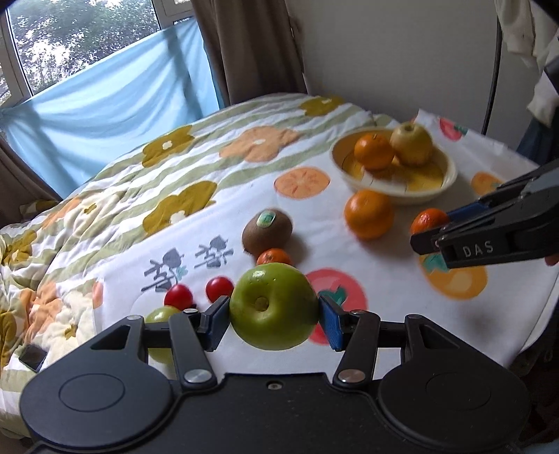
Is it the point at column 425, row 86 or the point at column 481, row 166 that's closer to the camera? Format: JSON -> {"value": "point at column 481, row 166"}
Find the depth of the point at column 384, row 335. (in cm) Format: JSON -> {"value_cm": 9.3}
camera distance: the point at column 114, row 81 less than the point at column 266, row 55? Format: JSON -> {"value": true}
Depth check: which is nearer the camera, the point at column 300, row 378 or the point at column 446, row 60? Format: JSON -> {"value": "point at column 300, row 378"}
